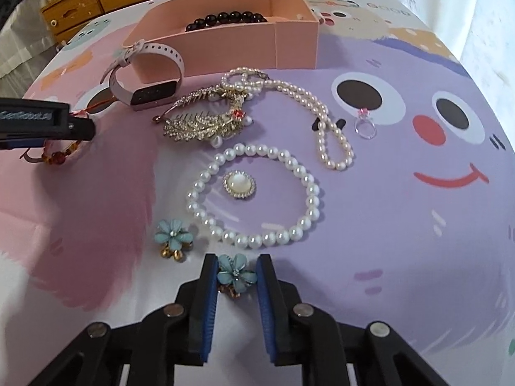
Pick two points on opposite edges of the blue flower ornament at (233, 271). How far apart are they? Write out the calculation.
Real size ≈ 2.2 cm
Opposite edges: (223, 255), (245, 291)
Size in pixels = √((245 − 223)² + (291 − 255)²) = 42 px
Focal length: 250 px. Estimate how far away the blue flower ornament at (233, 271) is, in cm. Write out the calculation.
Depth = focal length × real size / size in pixels = 250 × 2.2 / 42 = 13.1 cm
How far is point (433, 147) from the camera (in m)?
0.150
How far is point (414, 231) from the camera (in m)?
0.126
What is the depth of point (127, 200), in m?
0.161
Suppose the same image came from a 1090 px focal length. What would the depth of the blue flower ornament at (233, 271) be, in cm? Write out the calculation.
Depth = focal length × real size / size in pixels = 1090 × 2.2 / 42 = 57.1 cm
